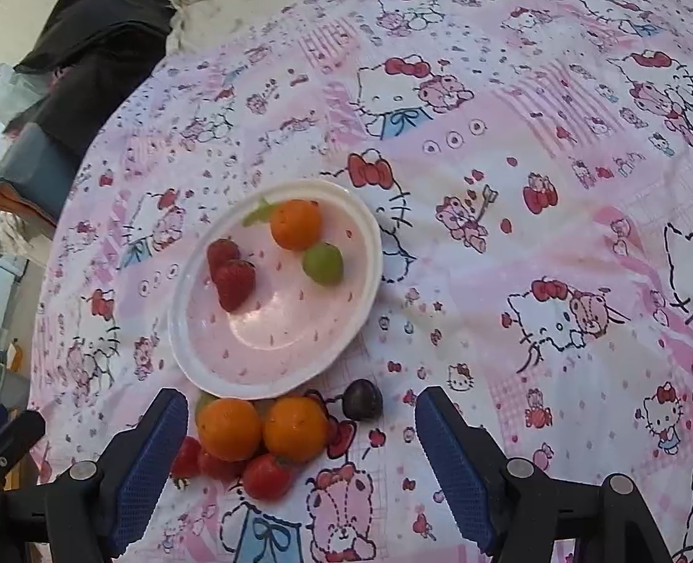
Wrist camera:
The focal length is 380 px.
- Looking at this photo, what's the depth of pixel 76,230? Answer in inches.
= 17.6
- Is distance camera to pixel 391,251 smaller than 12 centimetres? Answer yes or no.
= No
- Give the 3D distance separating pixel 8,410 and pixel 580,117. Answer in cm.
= 184.3
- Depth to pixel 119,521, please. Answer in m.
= 0.056
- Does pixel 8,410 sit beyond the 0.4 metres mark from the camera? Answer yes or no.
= Yes
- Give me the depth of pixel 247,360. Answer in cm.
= 29.3
